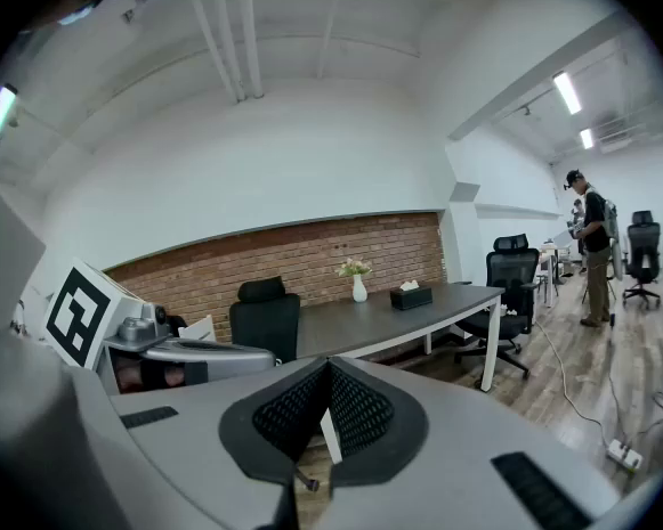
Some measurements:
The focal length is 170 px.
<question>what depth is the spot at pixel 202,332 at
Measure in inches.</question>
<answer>34.9 in</answer>
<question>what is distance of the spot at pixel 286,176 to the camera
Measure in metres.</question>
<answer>1.195 m</answer>
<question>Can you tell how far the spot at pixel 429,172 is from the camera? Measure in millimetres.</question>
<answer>1452 mm</answer>
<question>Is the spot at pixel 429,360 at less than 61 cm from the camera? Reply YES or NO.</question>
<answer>NO</answer>
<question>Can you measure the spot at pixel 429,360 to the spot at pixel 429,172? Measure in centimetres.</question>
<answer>181.0 cm</answer>
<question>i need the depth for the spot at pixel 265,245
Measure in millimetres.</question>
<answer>1276 mm</answer>
